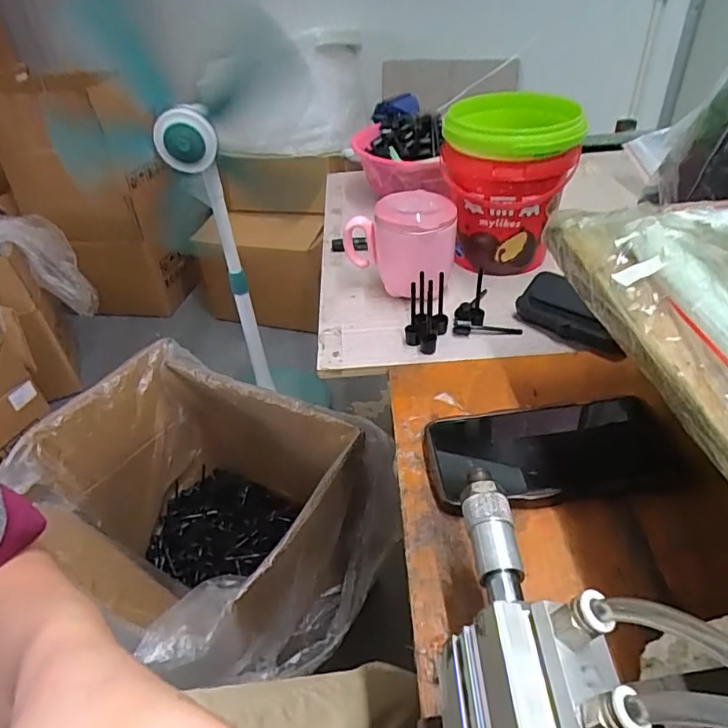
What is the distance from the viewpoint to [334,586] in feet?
2.494

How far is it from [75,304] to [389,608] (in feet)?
4.063

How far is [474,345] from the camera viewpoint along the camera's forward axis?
1.617ft

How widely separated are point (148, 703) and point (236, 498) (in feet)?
3.211

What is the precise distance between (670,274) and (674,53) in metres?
1.604

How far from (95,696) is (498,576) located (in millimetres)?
165

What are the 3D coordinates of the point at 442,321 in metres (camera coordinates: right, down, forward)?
(0.073, -0.039, 0.490)

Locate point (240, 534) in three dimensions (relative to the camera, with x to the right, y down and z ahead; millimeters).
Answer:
(-241, 333, 1027)

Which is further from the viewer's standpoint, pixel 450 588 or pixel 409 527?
pixel 409 527

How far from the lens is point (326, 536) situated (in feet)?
2.410

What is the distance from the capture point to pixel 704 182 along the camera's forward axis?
40.2 cm

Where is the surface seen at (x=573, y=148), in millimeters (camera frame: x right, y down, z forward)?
(190, -195, 475)

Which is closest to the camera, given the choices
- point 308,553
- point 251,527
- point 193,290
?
point 308,553

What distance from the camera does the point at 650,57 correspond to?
1.444 metres

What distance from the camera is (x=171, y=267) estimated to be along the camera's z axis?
71.07 inches

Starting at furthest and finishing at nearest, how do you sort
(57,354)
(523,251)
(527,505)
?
(57,354) → (523,251) → (527,505)

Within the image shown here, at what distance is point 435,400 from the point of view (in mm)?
428

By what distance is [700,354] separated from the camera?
0.232m

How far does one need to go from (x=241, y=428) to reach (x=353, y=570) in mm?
386

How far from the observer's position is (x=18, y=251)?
4.782 ft

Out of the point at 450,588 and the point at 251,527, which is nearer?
the point at 450,588

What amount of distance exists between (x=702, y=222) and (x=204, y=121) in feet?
2.799

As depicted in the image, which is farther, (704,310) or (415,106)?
(415,106)
